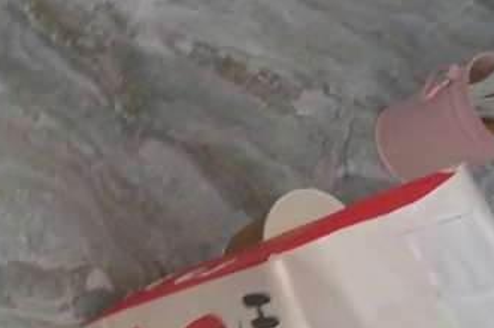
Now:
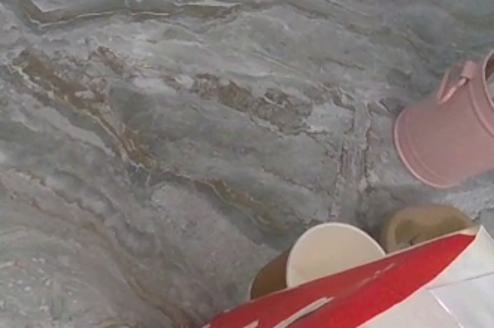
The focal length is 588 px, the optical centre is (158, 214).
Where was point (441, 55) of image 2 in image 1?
[425, 65]
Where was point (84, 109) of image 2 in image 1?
[84, 56]
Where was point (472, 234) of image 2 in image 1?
[451, 172]
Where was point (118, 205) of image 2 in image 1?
[106, 152]
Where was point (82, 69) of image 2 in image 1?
[87, 19]
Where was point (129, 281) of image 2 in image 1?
[108, 225]
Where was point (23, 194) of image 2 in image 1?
[14, 127]
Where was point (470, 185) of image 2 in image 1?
hidden
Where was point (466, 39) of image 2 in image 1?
[451, 54]
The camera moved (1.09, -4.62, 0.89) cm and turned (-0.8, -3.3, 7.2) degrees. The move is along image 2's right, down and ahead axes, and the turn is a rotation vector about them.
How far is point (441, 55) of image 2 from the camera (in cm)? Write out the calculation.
Same point in image 1: (425, 65)
Lens distortion: small
Corrected for the turn = (425, 65) rotated by (0.8, 3.3, -7.2) degrees = (446, 16)
Parallax in y = 16 - 55 = -39 px
Pixels from centre = 16 - 214 = -198 px
Depth = (focal length * move down - pixels from centre * move ahead) / parallax = (588 * (-4.62) - (-198) * 0.89) / (-39) = (-2716.56 - (-176.22)) / (-39) = -2540.34 / (-39) = 65.1 cm
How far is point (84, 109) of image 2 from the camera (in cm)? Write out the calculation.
Same point in image 1: (84, 56)
Lens distortion: small
Corrected for the turn = (84, 56) rotated by (0.8, 3.3, -7.2) degrees = (98, 57)
Parallax in y = 57 - 109 = -52 px
Pixels from centre = 57 - 214 = -157 px
Depth = (focal length * move down - pixels from centre * move ahead) / parallax = (588 * (-4.62) - (-157) * 0.89) / (-52) = (-2716.56 - (-139.73)) / (-52) = -2576.83 / (-52) = 49.6 cm
